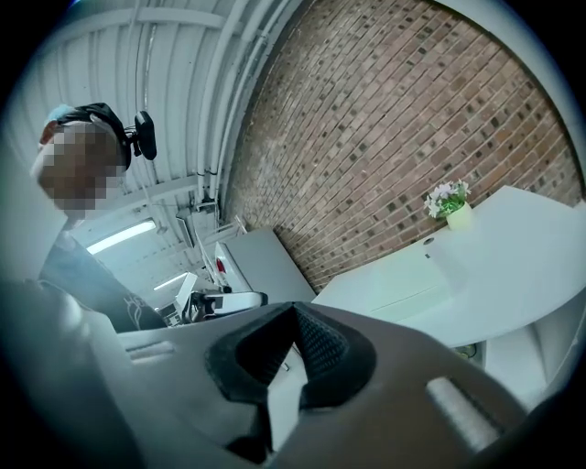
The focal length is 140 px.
1. What's the range from the camera to the spot at pixel (372, 147), in cm? A rough figure will do.
About 61 cm.
2. Range to the spot at pixel (197, 187), in cm? A rough figure will do.
About 173 cm.
3. From where the camera is, is the spot at pixel (200, 196) the more distant one compared to the spot at pixel (334, 219)? (yes/no)
Yes
